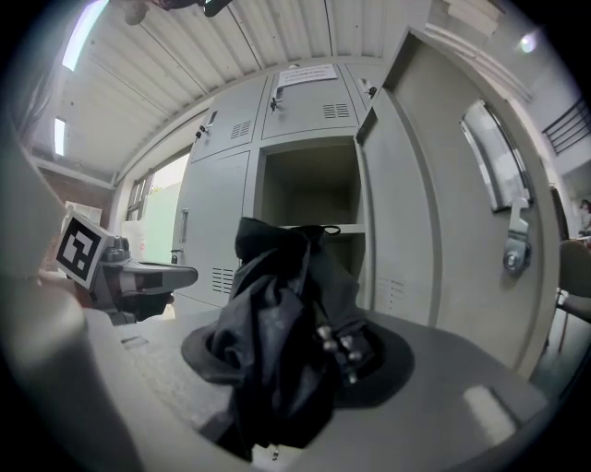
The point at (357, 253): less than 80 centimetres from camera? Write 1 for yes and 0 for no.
1

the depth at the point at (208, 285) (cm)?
approx. 32.2 centimetres

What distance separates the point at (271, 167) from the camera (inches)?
approx. 16.0 inches

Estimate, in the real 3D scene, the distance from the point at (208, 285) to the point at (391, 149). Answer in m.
approx. 0.485 metres

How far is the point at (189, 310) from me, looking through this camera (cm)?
approx. 33.2 centimetres

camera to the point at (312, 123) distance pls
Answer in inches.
approx. 12.1 inches

